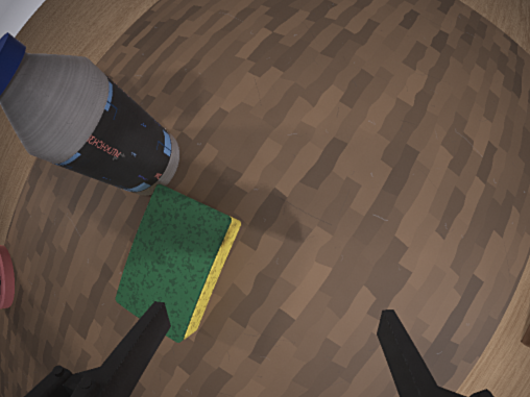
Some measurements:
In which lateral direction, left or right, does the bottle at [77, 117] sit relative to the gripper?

Pretty sure it's left.

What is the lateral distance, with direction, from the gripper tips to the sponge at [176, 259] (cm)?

Should be 6.6 centimetres to the left.

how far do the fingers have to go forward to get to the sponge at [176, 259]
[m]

0.052 metres along the approach axis.

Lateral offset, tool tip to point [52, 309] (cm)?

25.6 centimetres to the left, approximately.

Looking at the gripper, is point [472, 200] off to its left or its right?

Easy: right.

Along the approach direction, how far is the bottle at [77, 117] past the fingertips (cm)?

It's 0.6 centimetres.

